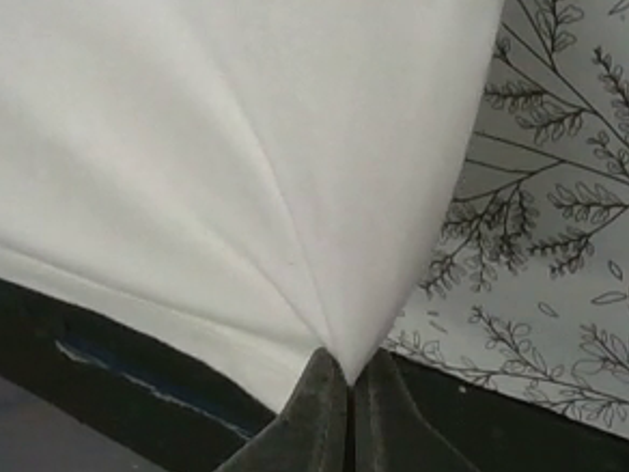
Estimate, in the real 3D scene, the distance from point (272, 11) to point (100, 453). Tell me briefly.
Straight-line distance, point (272, 11) to point (100, 453): 338 mm.
depth from camera for point (395, 37)
Use a full sentence.
The estimated depth of point (395, 37) from the camera is 160 mm.
Please tell me the depth of point (586, 300) as seen from the camera. Tell me briefly.
In camera coordinates, point (586, 300) has a depth of 200 mm.
Give me the depth of point (272, 11). Use a full sentence.
As far as I can tell, point (272, 11) is 173 mm from the camera.
Which lies at a shorter distance from the camera: point (604, 52) or point (128, 466)? Use a full sentence.
Between point (604, 52) and point (128, 466), the one that comes first in depth is point (604, 52).
What distance is point (100, 453) from the camera at? Tell me briefly.
The camera is separated from point (100, 453) by 451 mm.
Let me know the depth of point (46, 386). Tell me briefly.
Measured from the camera, point (46, 386) is 454 mm away.
